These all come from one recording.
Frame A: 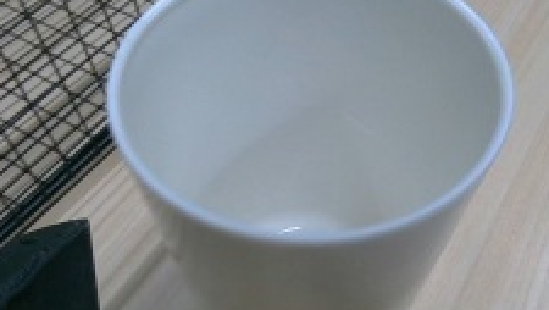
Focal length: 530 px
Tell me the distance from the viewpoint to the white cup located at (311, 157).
15.9cm
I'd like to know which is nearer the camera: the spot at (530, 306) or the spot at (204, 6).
the spot at (204, 6)
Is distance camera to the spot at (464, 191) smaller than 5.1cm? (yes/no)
no
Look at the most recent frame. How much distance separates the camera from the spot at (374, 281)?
8.9cm
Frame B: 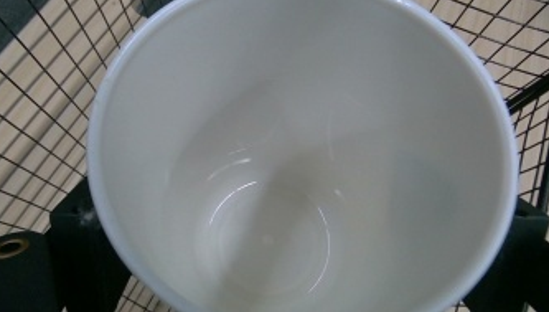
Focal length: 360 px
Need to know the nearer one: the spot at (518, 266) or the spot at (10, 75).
the spot at (518, 266)
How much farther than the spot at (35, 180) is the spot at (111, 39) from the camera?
4.9cm
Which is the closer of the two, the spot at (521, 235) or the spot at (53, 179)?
the spot at (521, 235)
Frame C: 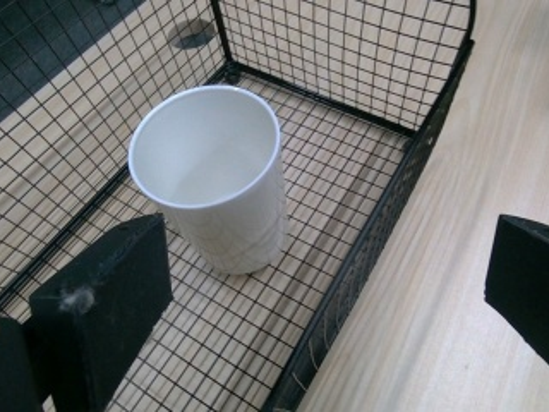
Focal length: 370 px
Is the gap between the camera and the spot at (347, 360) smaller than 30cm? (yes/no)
yes
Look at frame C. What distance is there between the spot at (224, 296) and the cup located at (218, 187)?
7.5cm
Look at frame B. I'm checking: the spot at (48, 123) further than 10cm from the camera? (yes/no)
yes
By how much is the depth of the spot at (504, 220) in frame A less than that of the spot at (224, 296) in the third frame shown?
5.8cm
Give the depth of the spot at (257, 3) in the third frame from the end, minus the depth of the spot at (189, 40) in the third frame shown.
-27.4cm
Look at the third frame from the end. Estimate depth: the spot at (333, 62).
13.5cm
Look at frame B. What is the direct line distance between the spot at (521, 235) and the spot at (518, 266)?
0.7cm
